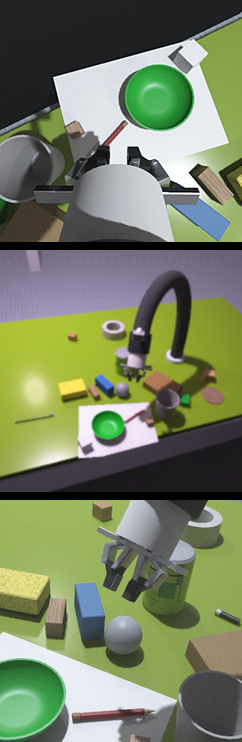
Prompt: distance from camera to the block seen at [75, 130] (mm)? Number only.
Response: 332

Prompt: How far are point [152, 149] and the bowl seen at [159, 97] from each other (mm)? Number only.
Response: 98

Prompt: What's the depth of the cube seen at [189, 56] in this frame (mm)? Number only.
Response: 337

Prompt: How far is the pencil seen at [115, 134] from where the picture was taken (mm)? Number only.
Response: 345

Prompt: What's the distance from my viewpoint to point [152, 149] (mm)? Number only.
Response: 349

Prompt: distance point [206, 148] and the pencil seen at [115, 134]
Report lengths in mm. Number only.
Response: 169

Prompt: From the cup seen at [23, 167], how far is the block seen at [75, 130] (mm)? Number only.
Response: 105

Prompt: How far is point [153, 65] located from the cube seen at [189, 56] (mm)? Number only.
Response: 66

